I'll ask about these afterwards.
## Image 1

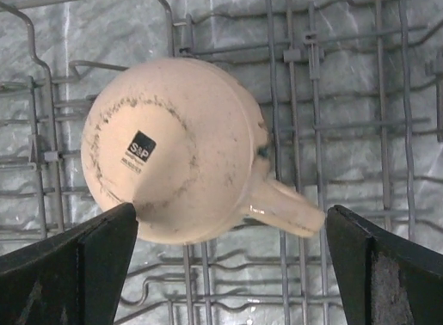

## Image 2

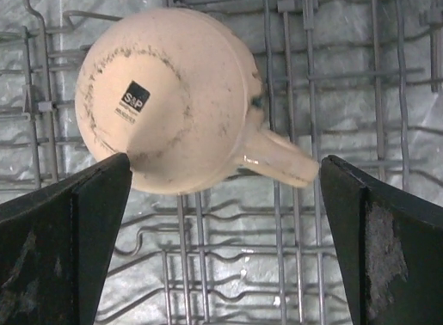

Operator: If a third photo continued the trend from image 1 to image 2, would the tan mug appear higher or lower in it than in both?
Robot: higher
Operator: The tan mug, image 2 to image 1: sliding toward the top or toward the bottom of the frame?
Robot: toward the bottom
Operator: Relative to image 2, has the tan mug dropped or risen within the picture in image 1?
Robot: dropped
